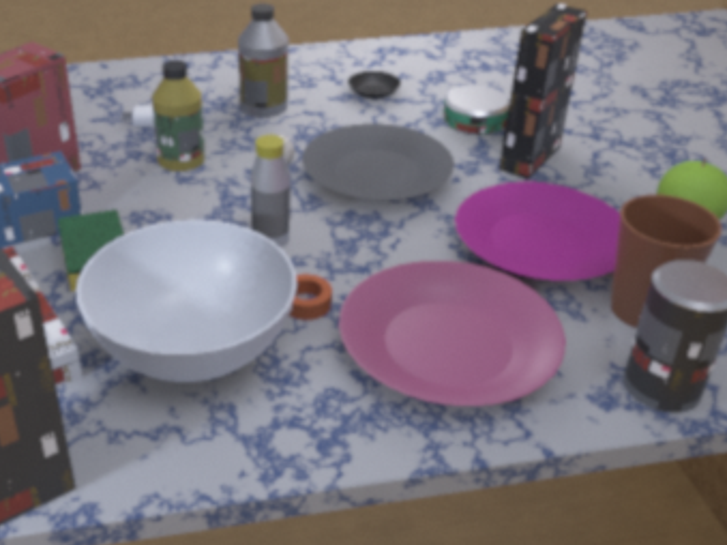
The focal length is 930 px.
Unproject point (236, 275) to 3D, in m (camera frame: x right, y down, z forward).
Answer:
(-0.126, 0.003, 0.913)

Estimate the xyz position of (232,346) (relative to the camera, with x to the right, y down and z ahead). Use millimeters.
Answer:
(-109, 61, 763)

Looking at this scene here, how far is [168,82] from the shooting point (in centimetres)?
107.1

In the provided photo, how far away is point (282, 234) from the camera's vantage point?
3.275 ft

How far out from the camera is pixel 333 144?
1170 mm

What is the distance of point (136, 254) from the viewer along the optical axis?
89.2 cm

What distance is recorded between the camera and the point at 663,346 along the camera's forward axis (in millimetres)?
800

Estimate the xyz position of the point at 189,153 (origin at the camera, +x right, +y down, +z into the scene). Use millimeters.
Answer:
(-212, -146, 1115)

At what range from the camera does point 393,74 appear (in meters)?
1.373

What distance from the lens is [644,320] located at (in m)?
0.813

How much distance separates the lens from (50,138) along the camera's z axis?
3.472 feet

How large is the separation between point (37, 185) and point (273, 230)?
0.850 ft

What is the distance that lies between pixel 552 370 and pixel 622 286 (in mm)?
131

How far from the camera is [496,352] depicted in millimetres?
885
